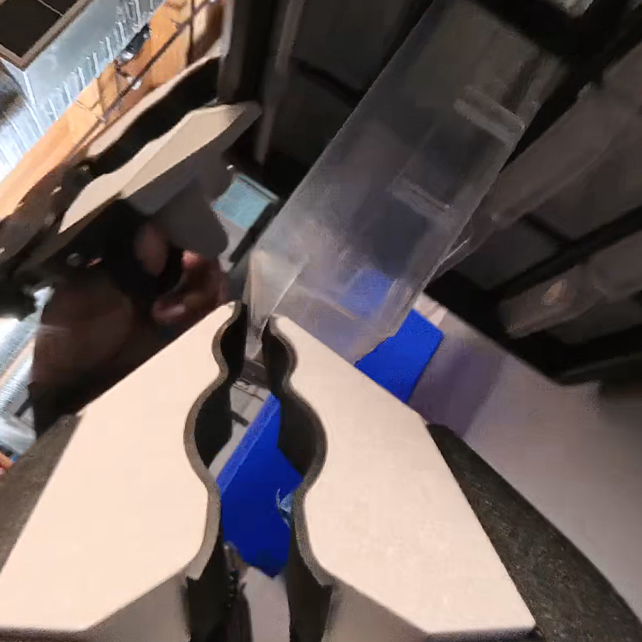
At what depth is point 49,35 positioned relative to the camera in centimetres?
255.3

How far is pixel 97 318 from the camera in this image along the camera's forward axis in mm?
287

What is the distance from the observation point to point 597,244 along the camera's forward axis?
0.207 metres

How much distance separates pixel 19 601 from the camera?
6.0 cm

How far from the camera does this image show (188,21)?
486.6cm

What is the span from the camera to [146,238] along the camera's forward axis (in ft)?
0.808

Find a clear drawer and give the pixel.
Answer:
(375, 205)

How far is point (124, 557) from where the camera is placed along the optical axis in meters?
0.067

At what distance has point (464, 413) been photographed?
398 millimetres
